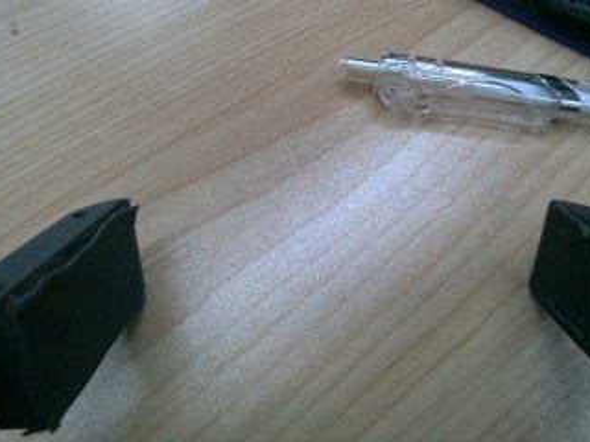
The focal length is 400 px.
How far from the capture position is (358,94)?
0.119m

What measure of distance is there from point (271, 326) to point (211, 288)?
18 millimetres

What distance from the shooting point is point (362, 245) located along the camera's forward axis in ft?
0.332

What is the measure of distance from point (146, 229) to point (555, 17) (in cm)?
14.2

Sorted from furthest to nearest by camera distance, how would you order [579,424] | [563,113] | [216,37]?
[216,37] > [563,113] > [579,424]

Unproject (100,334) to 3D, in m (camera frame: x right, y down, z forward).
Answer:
(-0.035, 0.020, 0.073)

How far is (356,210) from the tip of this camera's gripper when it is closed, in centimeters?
0.8

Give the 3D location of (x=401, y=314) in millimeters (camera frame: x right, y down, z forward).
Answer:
(25, 22, 94)

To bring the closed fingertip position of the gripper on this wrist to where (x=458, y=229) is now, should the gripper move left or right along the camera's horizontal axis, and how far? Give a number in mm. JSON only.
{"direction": "right", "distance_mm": 28}

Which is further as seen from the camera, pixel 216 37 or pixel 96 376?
pixel 216 37

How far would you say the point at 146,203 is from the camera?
0.352 feet

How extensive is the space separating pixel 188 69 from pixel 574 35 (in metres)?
0.124

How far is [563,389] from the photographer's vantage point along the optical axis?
87 mm

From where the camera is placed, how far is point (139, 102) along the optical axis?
0.394ft

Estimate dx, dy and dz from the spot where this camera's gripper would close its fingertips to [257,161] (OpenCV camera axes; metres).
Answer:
(-0.025, -0.019, 0.000)

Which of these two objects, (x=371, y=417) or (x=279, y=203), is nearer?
(x=371, y=417)

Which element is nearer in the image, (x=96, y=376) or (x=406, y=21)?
(x=96, y=376)

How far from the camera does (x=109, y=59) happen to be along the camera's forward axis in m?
0.127

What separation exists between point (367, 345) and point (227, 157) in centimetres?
6.2

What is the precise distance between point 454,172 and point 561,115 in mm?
35

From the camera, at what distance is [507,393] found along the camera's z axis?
3.42 inches

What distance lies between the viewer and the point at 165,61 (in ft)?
0.413

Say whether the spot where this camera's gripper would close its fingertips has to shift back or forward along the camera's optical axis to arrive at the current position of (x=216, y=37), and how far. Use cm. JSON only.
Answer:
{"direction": "forward", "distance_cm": 1.8}

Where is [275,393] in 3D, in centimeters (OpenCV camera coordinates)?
(-0.4, 3.8, 8.9)

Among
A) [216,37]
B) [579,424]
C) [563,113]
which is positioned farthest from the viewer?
[216,37]

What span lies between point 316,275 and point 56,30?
116mm

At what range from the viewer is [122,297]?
79 millimetres
